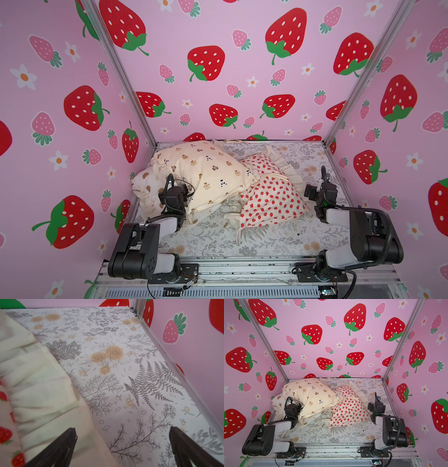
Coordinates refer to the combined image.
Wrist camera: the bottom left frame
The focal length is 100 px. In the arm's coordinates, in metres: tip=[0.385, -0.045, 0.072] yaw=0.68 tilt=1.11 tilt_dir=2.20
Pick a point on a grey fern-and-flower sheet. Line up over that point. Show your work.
Grey fern-and-flower sheet: at (135, 368)
Going straight down, the gripper lands at: (117, 442)
Offset right in the image: about 0.033 m
Offset up in the image: about 0.135 m
Image right, in the arm's axes = (cos(yaw), sin(yaw)) = (cos(0.68), sin(0.68)) = (0.778, 0.629)
Image up, in the arm's axes = (-sin(yaw), cos(yaw)) = (-0.629, 0.778)
Move = offset right * image right + offset up * image up = 0.033 * (0.778, 0.629) + 0.135 * (-0.629, 0.778) = (-0.059, 0.126) m
Goal = tip + move = (0.385, -0.045) + (-0.059, 0.126) = (0.326, 0.081) m
Distance to move = sqrt((-0.059)^2 + 0.126^2) = 0.139 m
Lined up before the move (within 0.02 m)? 0.139 >= 0.02, so no
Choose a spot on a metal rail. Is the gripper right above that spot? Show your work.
Metal rail: at (180, 380)
Going straight down, the gripper lands at: (117, 442)
Offset right in the image: about 0.142 m
Offset up in the image: about 0.119 m
Image right, in the arm's axes = (cos(yaw), sin(yaw)) = (cos(0.68), sin(0.68)) = (0.778, 0.629)
Image up, in the arm's axes = (-sin(yaw), cos(yaw)) = (-0.629, 0.778)
Move = offset right * image right + offset up * image up = 0.142 * (0.778, 0.629) + 0.119 * (-0.629, 0.778) = (0.036, 0.182) m
Goal = tip + move = (0.385, -0.045) + (0.036, 0.182) = (0.421, 0.137) m
Distance to move = sqrt(0.036^2 + 0.182^2) = 0.186 m
Lined up (within 0.02 m)? 0.186 >= 0.02, so no
